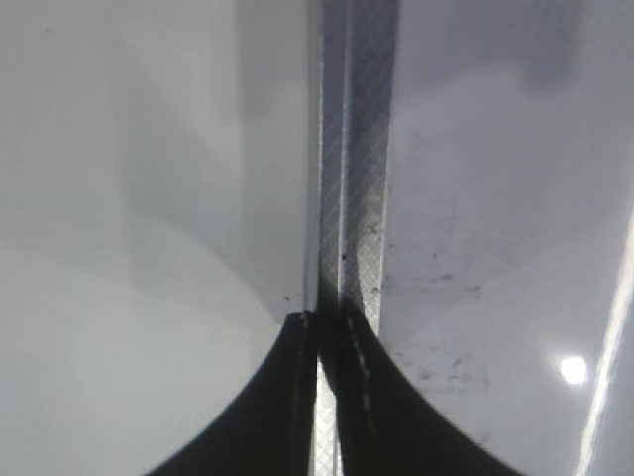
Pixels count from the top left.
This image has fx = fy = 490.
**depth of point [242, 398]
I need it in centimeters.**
8.1cm

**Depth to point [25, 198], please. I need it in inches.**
4.4in

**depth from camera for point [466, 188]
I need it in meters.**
0.115m

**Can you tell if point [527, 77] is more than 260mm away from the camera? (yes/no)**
no

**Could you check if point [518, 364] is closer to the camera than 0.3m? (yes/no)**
yes

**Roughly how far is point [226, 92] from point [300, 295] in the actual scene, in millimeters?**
54mm

